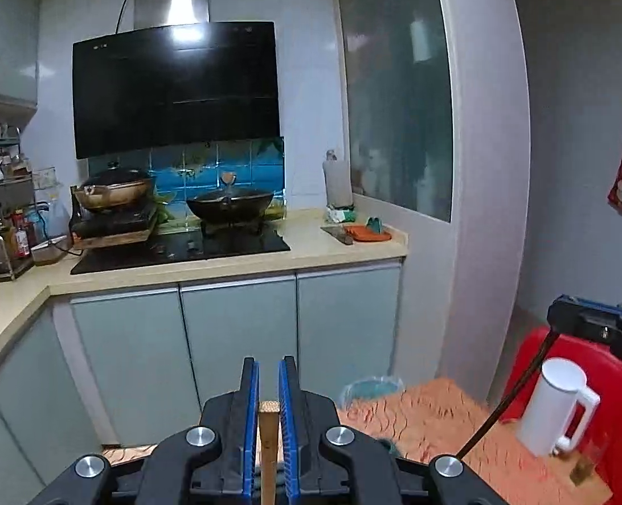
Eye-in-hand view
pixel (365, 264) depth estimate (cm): 117.0
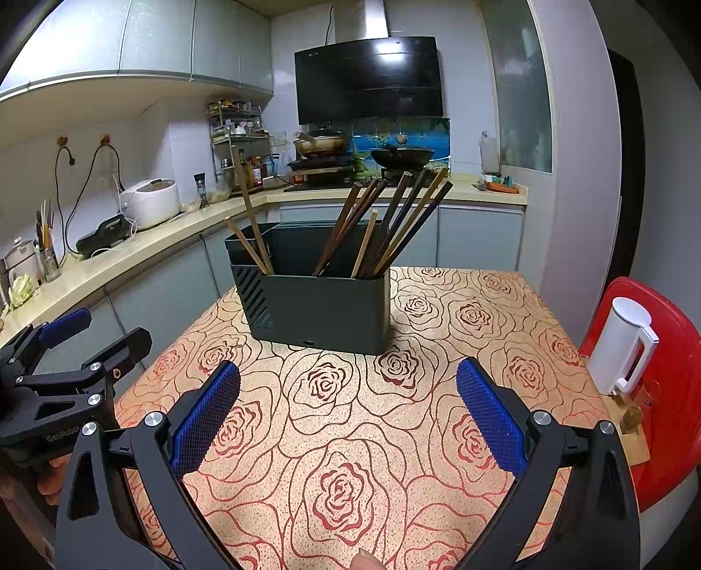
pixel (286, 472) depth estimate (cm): 20.8
